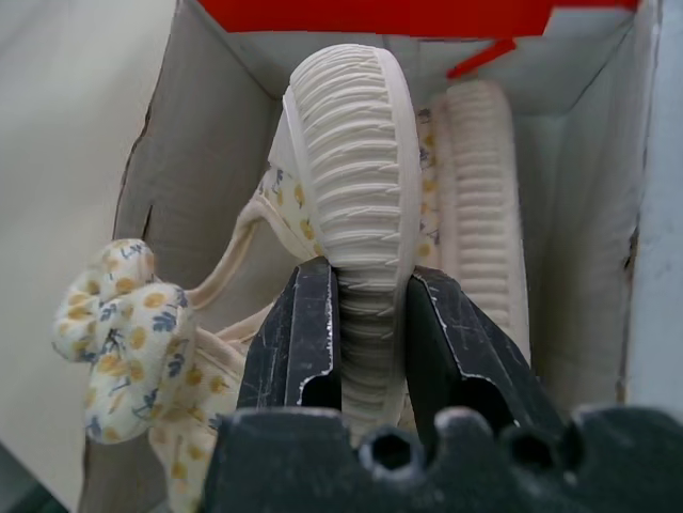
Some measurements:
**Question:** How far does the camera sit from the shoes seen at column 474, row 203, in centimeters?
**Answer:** 14.3 centimeters.

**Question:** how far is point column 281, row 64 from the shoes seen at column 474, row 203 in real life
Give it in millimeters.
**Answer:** 109 millimeters.

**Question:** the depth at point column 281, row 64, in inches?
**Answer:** 7.4 inches.

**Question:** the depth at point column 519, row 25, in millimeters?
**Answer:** 136 millimeters.

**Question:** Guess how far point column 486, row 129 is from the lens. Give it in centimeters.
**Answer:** 15.3 centimeters.

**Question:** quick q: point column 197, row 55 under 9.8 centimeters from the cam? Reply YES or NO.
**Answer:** NO.

